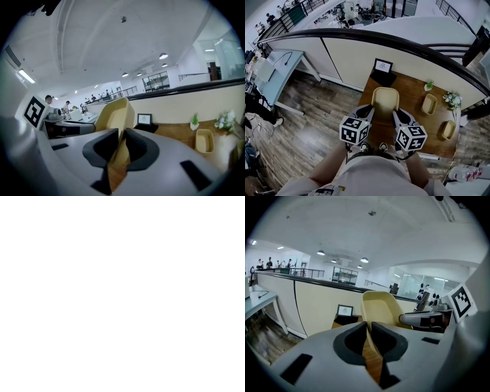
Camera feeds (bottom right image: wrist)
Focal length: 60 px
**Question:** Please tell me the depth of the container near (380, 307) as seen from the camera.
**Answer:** Somewhere near 17.7 centimetres.

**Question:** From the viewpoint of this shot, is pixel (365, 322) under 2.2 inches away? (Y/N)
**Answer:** N

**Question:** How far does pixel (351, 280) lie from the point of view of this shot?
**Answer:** Depth: 571.3 centimetres.

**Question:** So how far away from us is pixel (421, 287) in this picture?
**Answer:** I'd say 261.1 centimetres.

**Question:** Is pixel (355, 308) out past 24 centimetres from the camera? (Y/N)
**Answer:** Y

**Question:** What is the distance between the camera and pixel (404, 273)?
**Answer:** I'd estimate 350.0 centimetres.

